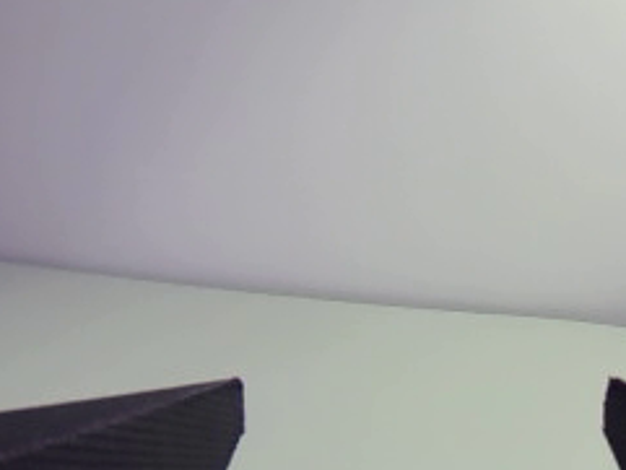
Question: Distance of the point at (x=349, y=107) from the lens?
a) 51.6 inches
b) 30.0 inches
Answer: b

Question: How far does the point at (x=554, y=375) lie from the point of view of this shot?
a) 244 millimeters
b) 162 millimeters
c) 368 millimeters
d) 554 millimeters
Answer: d

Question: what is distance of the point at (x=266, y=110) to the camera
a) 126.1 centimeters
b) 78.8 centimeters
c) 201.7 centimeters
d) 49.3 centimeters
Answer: b

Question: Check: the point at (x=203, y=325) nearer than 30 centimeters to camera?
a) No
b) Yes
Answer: a

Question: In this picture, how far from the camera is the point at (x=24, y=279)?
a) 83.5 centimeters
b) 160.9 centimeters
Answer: a

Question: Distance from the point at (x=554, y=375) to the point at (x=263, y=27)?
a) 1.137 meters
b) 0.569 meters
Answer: b

